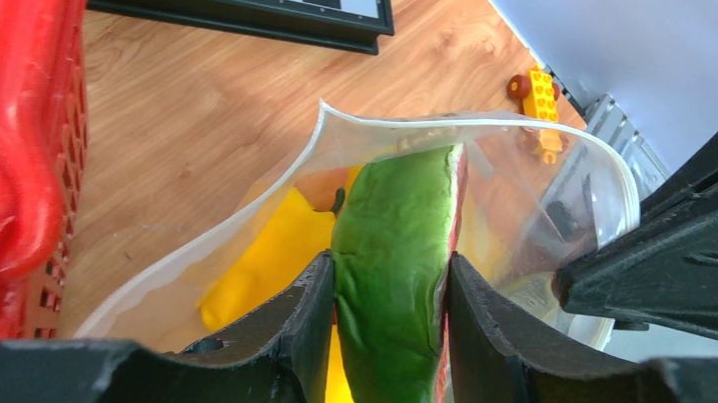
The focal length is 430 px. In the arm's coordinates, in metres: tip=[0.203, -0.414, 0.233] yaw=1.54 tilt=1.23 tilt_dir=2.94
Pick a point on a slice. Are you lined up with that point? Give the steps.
Slice: pixel (391, 269)
Spot straight below the gripper: (393, 263)
Gap right in the picture ≈ -0.010 m
Gap up in the picture ≈ -0.005 m
Picture right, in the arm's axes = (cos(yaw), sin(yaw)) = (cos(1.54), sin(1.54)) = (0.031, 1.000)
Picture up, in the arm's axes = (-sin(yaw), cos(yaw)) = (-1.000, 0.031)
Move = gap right * picture right + gap up * picture up = -0.010 * (0.031, 1.000) + (-0.005) * (-1.000, 0.031) = (0.005, -0.010) m
Goal = tip + move = (0.203, -0.414) + (0.005, -0.010) = (0.208, -0.424) m
Distance to move = sqrt(0.005^2 + (-0.010)^2) = 0.011 m
Lined up (within 0.02 m)? 0.011 < 0.02, so yes
